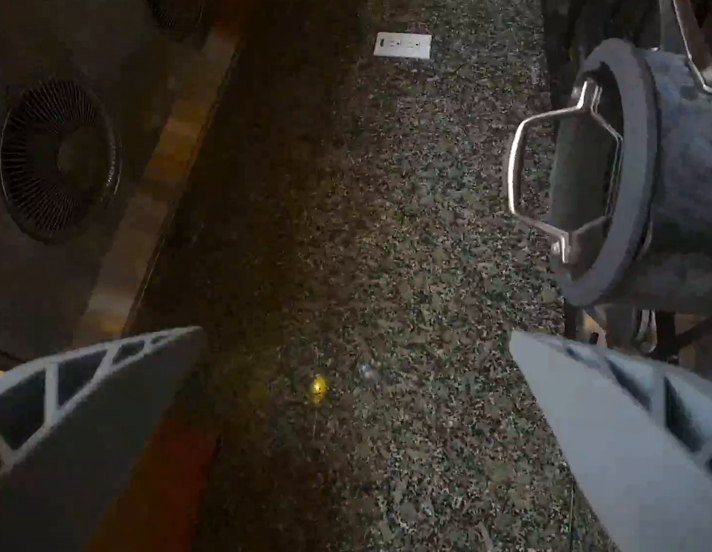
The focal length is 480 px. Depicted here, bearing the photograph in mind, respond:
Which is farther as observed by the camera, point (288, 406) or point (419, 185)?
point (419, 185)

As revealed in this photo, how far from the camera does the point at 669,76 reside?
20.1cm

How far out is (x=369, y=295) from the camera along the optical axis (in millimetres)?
706

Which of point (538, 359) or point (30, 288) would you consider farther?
point (30, 288)

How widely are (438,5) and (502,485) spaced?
90.2 cm

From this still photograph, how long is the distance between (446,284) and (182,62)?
57.8cm

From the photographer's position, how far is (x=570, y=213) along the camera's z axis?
33.1 cm

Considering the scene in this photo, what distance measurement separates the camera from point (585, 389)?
8.5cm

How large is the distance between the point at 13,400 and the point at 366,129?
804mm

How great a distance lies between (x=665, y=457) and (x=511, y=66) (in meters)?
0.935

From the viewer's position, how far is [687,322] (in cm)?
33.3

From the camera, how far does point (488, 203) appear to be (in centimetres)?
75.0

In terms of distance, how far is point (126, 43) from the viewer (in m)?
0.627

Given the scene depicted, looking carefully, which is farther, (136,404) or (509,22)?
(509,22)

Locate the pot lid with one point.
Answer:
(604, 180)

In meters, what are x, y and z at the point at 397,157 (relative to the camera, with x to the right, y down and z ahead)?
(0.073, -0.196, 0.797)

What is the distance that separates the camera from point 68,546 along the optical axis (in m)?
0.072

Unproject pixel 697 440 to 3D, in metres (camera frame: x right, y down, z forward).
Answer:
(0.054, 0.027, 0.072)
